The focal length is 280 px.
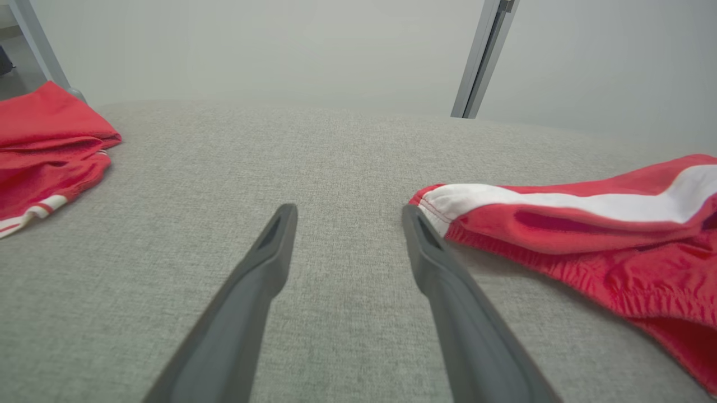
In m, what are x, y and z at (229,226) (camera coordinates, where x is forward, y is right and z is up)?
(0.182, -0.085, -0.022)

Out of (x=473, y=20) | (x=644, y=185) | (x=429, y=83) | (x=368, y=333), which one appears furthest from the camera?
(x=429, y=83)

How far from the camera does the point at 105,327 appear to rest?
13.0 centimetres

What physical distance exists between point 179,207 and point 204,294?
0.259 ft

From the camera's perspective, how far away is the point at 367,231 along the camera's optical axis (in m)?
0.185

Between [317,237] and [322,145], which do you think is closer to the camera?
[317,237]

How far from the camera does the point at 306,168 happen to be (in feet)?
0.774

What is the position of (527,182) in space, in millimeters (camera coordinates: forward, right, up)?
(235, 149, 10)

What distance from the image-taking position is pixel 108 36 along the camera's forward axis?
1.945 ft

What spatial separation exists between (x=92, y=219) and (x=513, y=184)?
0.322 meters

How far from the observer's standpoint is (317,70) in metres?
0.612

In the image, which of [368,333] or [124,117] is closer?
[368,333]

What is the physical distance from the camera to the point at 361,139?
0.284 metres

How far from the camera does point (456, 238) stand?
0.546 feet

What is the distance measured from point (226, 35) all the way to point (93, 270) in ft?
1.936

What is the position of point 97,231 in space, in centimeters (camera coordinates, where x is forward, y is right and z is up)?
(17.3, -17.1, -2.4)

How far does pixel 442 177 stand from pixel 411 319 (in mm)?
131

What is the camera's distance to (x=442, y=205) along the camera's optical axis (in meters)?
0.156

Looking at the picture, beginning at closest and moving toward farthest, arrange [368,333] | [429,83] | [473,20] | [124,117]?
[368,333], [124,117], [473,20], [429,83]

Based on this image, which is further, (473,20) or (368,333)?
(473,20)

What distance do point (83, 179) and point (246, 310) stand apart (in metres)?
0.231

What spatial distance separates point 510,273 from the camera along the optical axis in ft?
0.543

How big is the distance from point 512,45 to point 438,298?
66.9 centimetres
